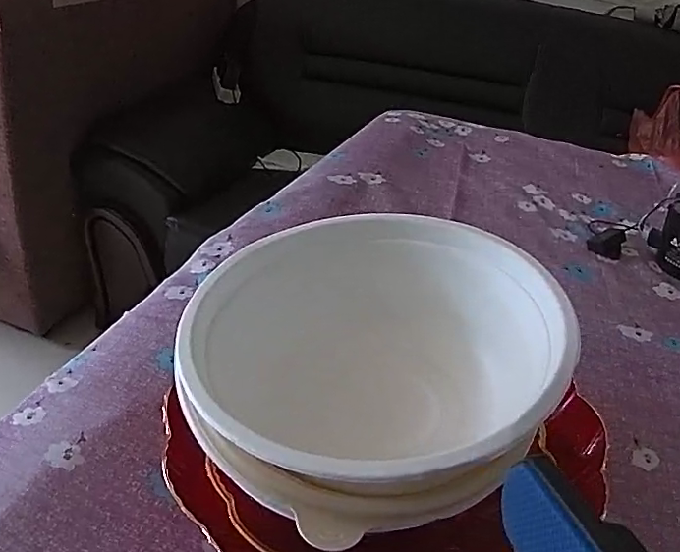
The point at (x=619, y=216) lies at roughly 1.9ft from the camera.
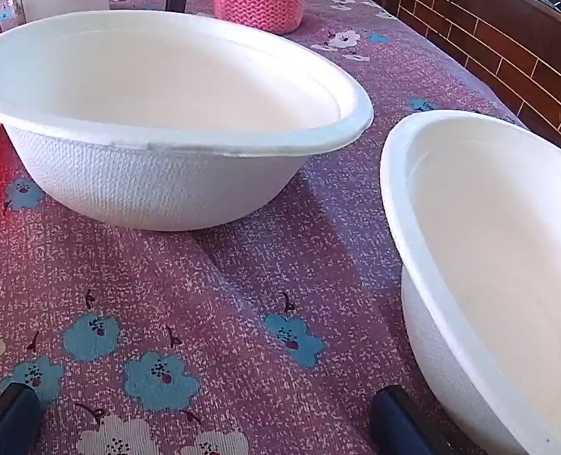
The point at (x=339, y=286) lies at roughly 0.5ft from the camera.
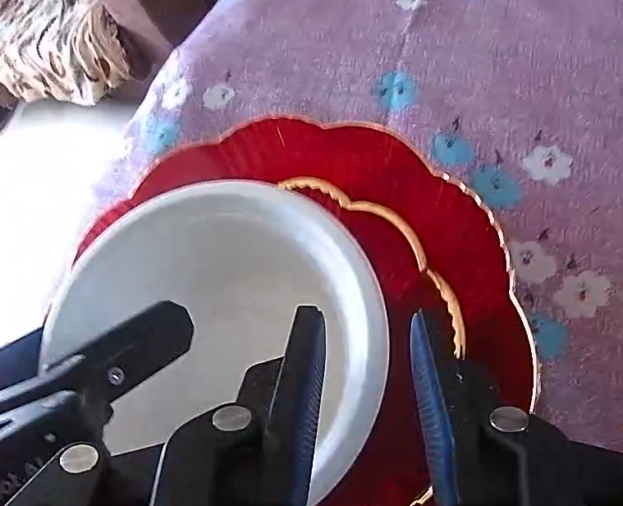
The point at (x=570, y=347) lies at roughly 0.5ft from the camera.
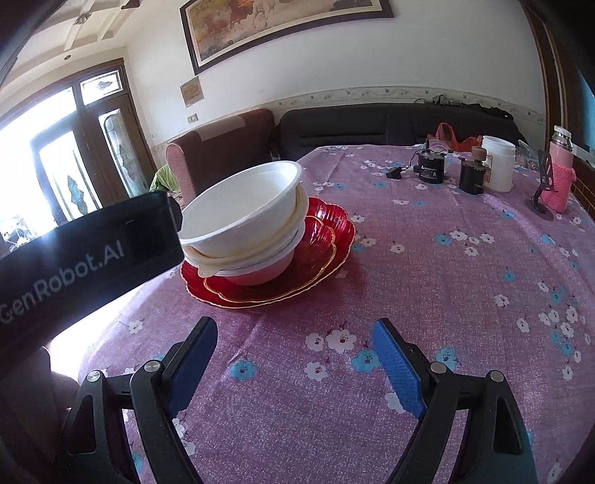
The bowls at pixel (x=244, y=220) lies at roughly 0.5ft from the camera.
